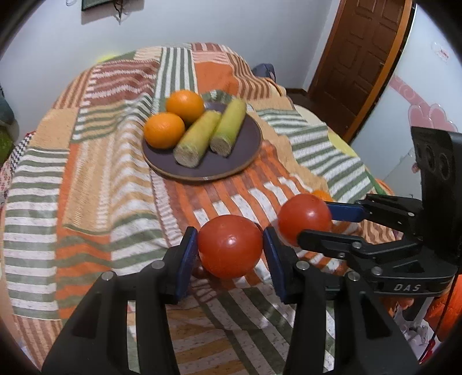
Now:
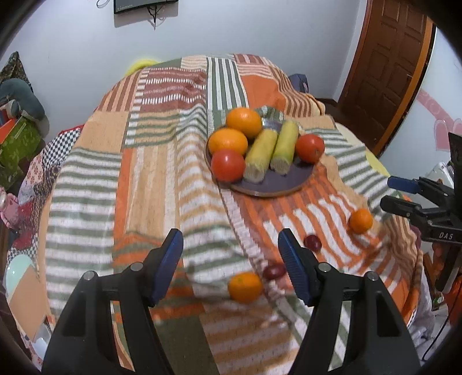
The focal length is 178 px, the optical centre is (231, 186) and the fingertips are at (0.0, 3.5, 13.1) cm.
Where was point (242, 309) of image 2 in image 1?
[169, 311]
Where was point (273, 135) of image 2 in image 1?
[214, 117]
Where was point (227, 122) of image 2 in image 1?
[166, 107]
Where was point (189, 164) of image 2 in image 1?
[121, 153]
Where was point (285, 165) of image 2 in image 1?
[225, 146]
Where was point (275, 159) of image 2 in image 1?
[215, 141]
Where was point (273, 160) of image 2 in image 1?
[213, 142]
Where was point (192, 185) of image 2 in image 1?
[121, 174]
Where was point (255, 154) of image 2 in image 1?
[189, 136]
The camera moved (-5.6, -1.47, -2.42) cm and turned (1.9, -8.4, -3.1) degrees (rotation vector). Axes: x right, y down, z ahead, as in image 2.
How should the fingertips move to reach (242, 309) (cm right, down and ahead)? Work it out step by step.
Match in image 1: (169, 311)
Lens distortion: too large to triangulate
Estimated depth ≈ 14.4 cm
Right of the camera ≈ 1.1 cm
Down from the camera ≈ 12.2 cm
Offset = (right, down, depth) − fingertips = (1.1, 12.2, 14.4) − (0.0, 3.5, 13.1) = (1.1, 8.7, 1.3) cm
Between the fingers? no
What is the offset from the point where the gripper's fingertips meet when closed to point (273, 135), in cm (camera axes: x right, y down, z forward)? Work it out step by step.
Match in image 1: (214, 117)
Lens distortion: too large to triangulate
Estimated depth ≈ 29.7 cm
Right of the camera ≈ 7.2 cm
Down from the camera ≈ -8.8 cm
Offset = (right, down, depth) − fingertips = (7.2, -8.8, 29.7) − (0.0, 3.5, 13.1) = (7.2, -12.3, 16.6) cm
Between the fingers? no
